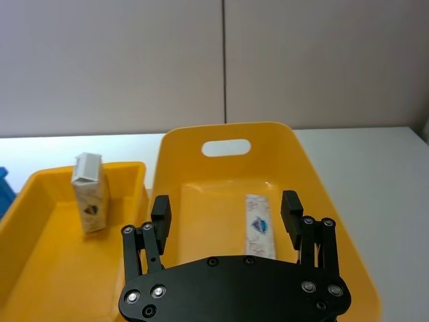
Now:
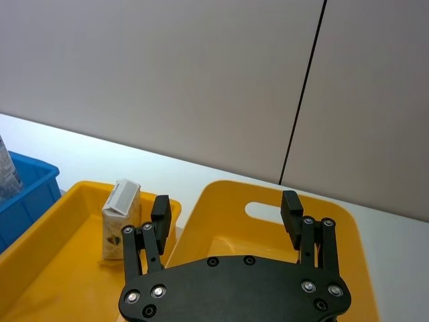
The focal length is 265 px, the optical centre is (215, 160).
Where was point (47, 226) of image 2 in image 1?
[16, 219]
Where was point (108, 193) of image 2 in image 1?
[69, 173]
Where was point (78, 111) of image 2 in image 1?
[0, 113]
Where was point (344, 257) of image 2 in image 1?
[292, 161]
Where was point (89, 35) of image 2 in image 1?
out of view
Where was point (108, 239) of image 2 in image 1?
[86, 210]
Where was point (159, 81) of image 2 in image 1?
[84, 58]
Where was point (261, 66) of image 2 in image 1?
[181, 21]
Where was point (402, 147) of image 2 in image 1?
[314, 68]
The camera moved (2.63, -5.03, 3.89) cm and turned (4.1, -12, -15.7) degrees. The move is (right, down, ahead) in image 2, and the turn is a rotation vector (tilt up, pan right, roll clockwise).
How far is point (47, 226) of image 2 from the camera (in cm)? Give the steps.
In image 1: (16, 219)
Lens distortion: small
Without the rotation = (16, 219) rotated by (-4.1, 12, 15.7) degrees = (80, 187)
Parallax in y = 187 − 226 = -39 px
Pixels from centre = 187 − 160 = 27 px
Depth = (focal length × move down − pixels from centre × move ahead) / parallax = (265 × (-5.03) − 27 × 3.89) / (-39) = (-1332.95 − 105.03) / (-39) = -1437.98 / (-39) = 36.9 cm
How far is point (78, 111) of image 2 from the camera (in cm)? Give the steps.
In image 1: (0, 113)
Lens distortion: small
Without the rotation = (0, 113) rotated by (-4.1, 12, 15.7) degrees = (96, 95)
Parallax in x = 96 − 78 = 18 px
Pixels from centre = 96 − 215 = -119 px
Depth = (focal length × move right − pixels from centre × move ahead) / parallax = (265 × 2.63 − (-119) × 3.89) / 18 = (696.95 − (-462.91)) / 18 = 1159.86 / 18 = 64.4 cm
